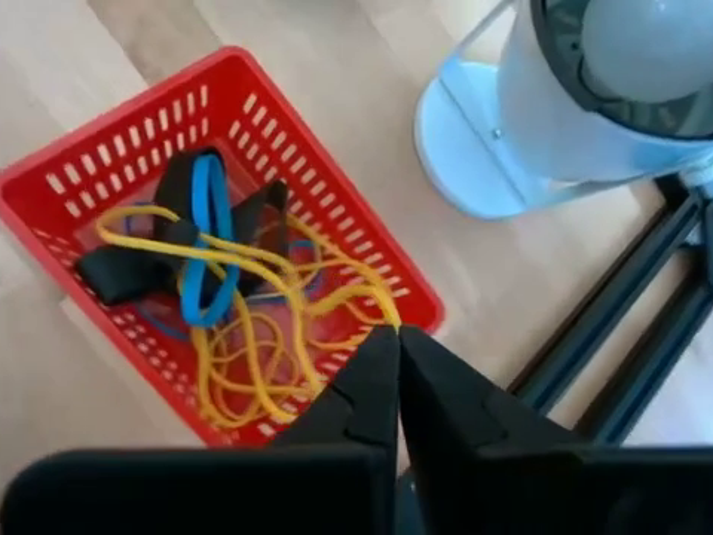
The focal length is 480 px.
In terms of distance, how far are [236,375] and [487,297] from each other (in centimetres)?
16.1

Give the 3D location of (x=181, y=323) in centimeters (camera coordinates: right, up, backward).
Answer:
(-8.2, -2.6, -22.7)

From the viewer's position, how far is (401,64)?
12.03 inches

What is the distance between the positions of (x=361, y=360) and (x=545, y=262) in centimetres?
27.5

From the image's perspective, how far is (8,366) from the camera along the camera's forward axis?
0.202 metres

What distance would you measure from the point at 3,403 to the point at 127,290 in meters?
0.081

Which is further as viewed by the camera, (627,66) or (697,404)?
(697,404)

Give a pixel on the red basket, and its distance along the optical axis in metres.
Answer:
(76, 177), 0.189 metres

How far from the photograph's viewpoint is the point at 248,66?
20.3 centimetres

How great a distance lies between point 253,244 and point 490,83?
0.198 m

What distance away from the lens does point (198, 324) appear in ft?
0.639

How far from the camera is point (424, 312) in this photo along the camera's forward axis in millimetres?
226

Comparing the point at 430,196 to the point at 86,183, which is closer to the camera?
the point at 86,183

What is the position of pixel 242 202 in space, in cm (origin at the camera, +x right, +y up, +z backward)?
(-5.4, 3.1, -22.8)

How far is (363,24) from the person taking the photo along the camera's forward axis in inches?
11.76

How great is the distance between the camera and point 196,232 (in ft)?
0.620

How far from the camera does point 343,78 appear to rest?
0.943 ft

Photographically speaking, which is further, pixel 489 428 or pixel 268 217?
pixel 268 217
